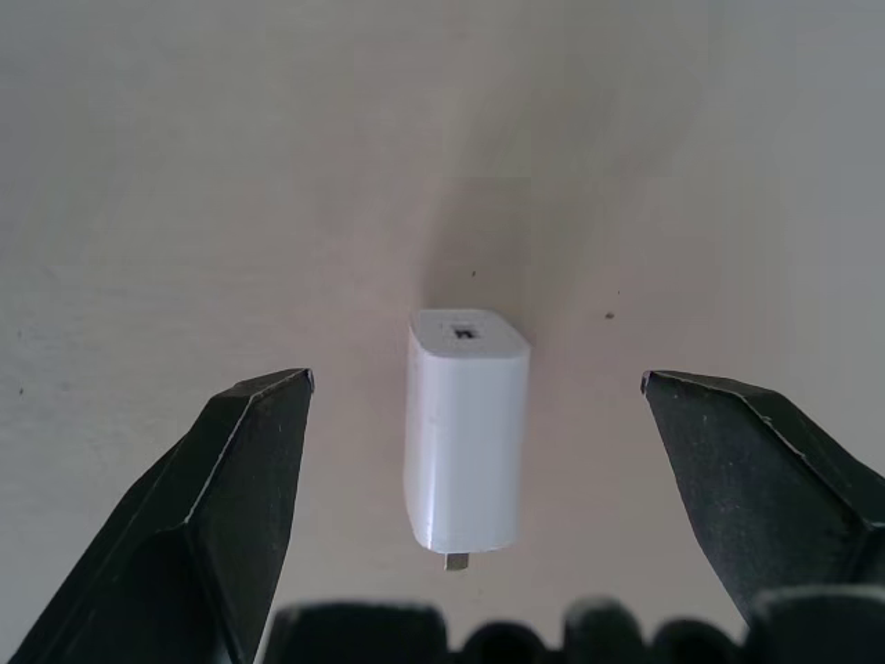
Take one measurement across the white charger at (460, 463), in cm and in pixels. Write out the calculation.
Actual size ≈ 5.8 cm
Opposite edges: (454, 554), (472, 309)
Apparent size = √((472 − 454)² + (554 − 309)²) = 246 px
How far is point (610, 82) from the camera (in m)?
0.136
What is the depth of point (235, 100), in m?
0.122
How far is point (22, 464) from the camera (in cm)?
14.1
